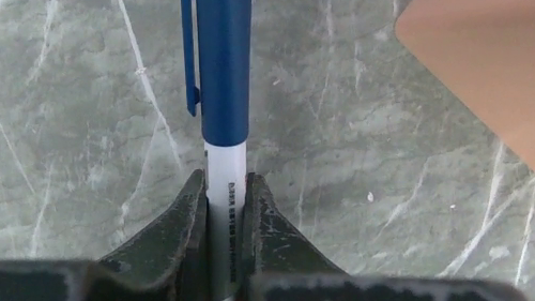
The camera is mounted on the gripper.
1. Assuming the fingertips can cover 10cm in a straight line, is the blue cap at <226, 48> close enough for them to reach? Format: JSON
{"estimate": true}
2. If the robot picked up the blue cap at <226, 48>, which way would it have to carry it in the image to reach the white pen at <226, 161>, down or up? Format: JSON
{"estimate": "down"}
